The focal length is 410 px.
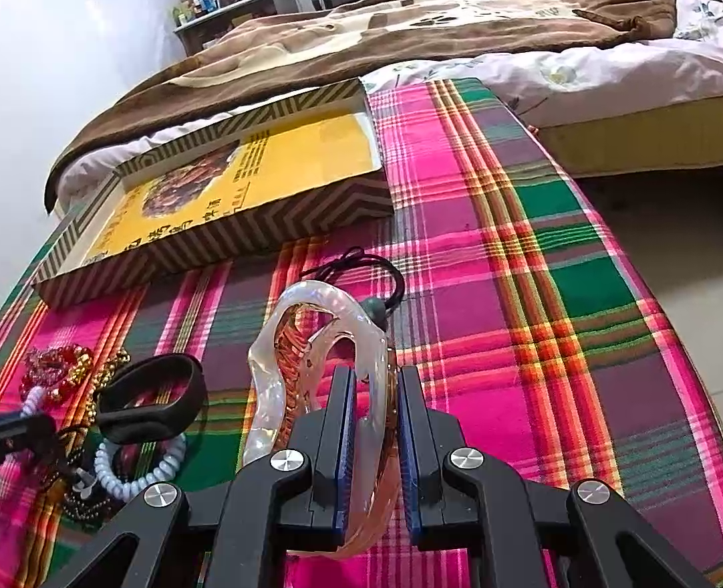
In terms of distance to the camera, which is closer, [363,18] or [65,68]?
[363,18]

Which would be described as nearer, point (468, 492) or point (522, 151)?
point (468, 492)

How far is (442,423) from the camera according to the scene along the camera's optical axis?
0.090m

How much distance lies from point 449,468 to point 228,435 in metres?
0.137

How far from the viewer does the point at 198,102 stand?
2.672 ft

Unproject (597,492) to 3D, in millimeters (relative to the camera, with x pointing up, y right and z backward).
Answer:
(-38, 44, -61)

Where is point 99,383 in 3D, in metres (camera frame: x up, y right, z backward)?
(-0.060, -0.169, -0.223)

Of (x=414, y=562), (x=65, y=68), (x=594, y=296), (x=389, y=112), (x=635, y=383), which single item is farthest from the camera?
(x=65, y=68)

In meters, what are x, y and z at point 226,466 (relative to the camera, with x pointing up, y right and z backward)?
(-0.079, -0.061, -0.168)

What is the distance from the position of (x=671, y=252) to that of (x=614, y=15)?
0.633 meters

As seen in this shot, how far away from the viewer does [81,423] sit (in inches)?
8.07

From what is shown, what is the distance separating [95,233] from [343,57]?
2.230 ft

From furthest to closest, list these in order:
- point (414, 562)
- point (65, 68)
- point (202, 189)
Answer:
point (65, 68), point (202, 189), point (414, 562)

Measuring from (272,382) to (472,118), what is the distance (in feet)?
1.050

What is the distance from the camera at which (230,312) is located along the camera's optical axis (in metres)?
0.242

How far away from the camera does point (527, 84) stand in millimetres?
586

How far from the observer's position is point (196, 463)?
172mm

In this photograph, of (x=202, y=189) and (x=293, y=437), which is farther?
(x=202, y=189)

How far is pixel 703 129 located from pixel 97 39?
7.947 feet

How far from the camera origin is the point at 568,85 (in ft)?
1.889

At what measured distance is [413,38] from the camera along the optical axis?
84.5 centimetres

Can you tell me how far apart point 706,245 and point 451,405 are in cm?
98.4

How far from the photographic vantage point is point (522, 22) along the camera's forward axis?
2.705 feet
